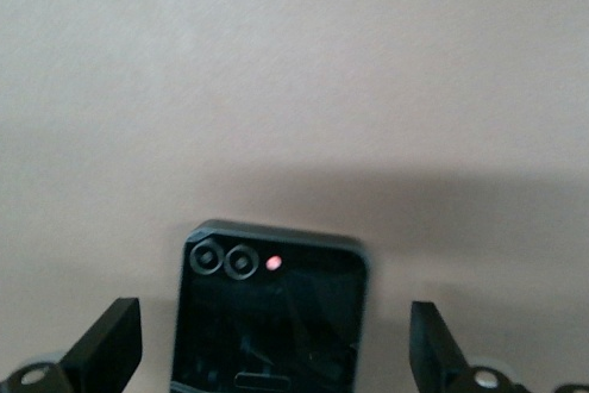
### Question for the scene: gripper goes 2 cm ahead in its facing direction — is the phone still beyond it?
no

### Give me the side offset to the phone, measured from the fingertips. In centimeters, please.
left: 0.3

